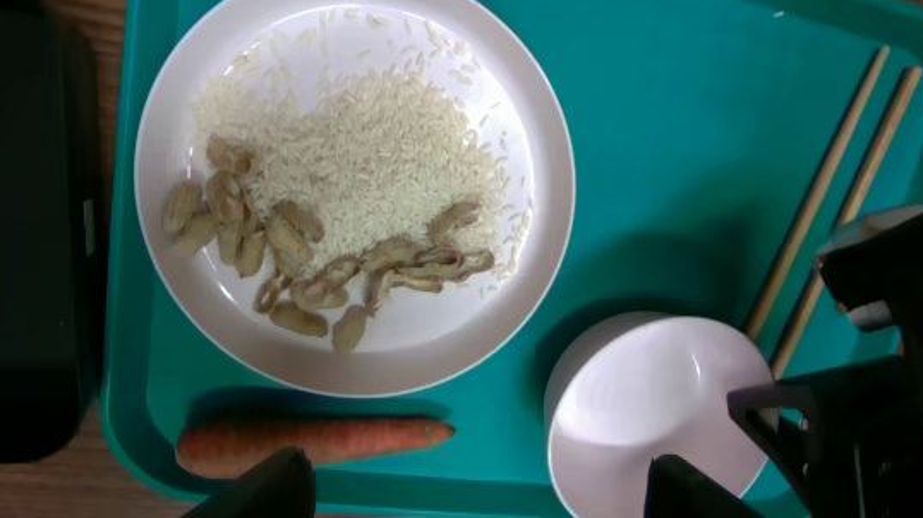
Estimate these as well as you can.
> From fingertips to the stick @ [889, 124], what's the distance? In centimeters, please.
~32.2 cm
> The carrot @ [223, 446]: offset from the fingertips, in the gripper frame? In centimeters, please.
left 11.8 cm, down 10.8 cm, forward 12.3 cm
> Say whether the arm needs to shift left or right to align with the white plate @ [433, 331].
left
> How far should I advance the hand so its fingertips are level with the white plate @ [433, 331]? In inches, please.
~6.5 in
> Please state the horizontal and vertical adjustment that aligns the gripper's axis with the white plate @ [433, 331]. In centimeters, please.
left 2.4 cm, down 7.3 cm
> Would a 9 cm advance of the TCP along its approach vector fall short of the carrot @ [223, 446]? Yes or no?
yes
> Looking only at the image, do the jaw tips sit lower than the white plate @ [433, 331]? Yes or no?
yes
